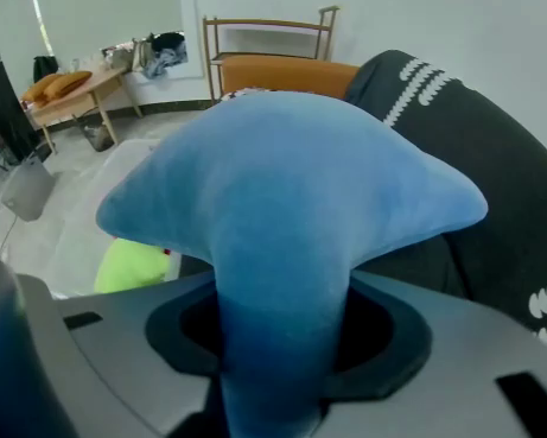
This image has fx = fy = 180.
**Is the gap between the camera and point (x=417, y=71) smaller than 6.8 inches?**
no

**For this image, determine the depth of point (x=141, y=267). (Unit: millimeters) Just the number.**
408

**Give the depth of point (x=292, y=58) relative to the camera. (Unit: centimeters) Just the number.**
50.7

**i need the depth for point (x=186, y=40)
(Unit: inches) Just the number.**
31.5

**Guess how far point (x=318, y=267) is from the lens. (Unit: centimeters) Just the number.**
6.5

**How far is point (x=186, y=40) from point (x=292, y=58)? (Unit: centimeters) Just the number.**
94.9

